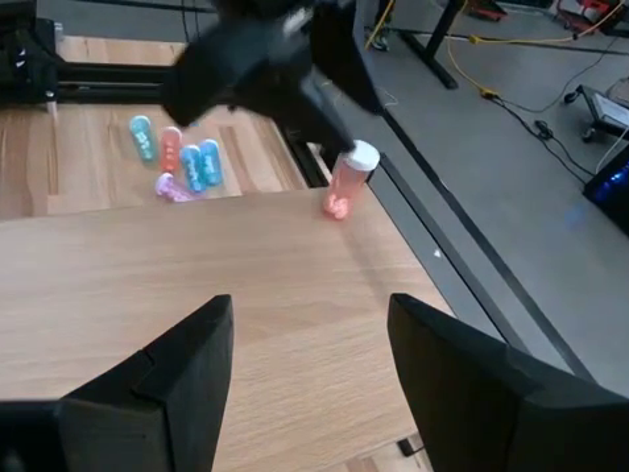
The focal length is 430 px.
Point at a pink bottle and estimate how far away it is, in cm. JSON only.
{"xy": [358, 162], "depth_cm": 29.7}
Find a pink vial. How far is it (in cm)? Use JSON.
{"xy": [170, 189], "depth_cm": 50.2}
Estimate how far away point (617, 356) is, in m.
1.65
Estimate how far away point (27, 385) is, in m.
0.21
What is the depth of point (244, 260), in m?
0.29
